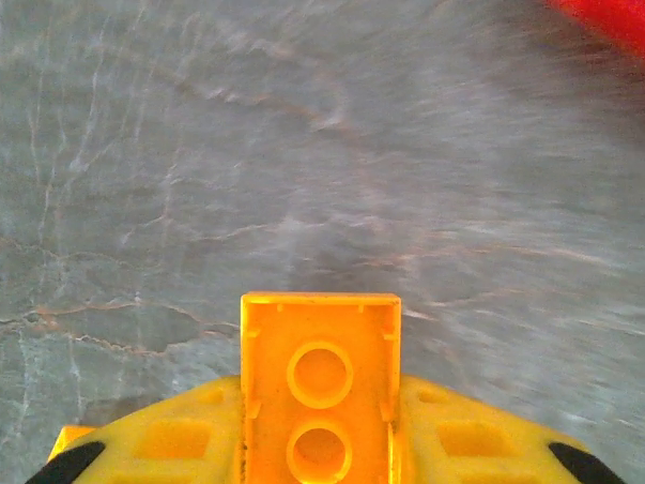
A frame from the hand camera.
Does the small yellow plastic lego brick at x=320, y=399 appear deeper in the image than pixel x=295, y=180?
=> No
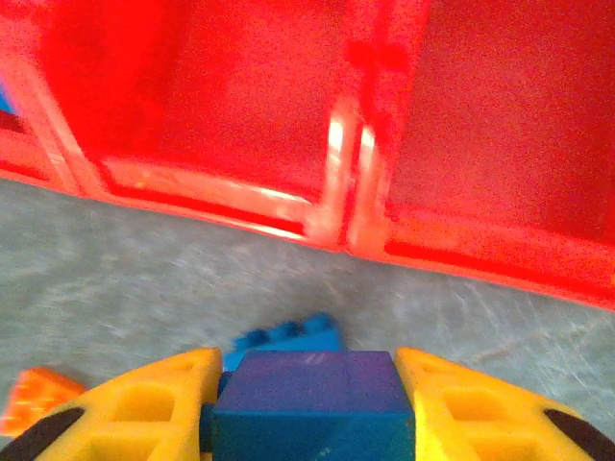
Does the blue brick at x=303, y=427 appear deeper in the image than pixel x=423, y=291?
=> No
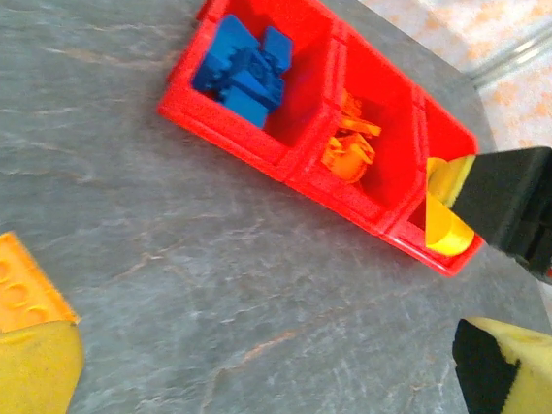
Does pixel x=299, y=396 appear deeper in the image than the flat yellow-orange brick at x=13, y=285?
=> Yes
